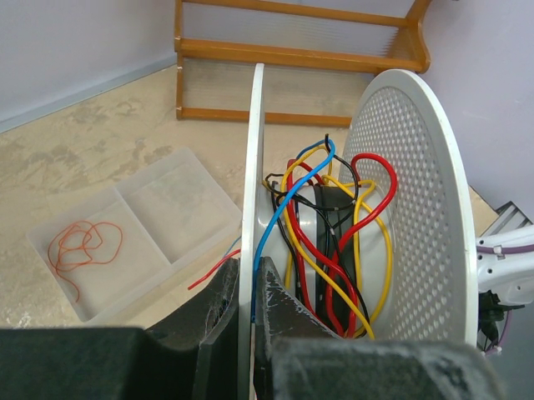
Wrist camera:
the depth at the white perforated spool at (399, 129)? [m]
The depth is 0.151 m.
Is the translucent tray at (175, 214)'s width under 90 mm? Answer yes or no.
no
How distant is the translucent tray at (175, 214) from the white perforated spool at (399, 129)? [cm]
I get 54.6 cm.
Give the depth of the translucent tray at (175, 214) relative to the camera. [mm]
Approximately 646 mm.
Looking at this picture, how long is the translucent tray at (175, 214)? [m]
around 0.309 m
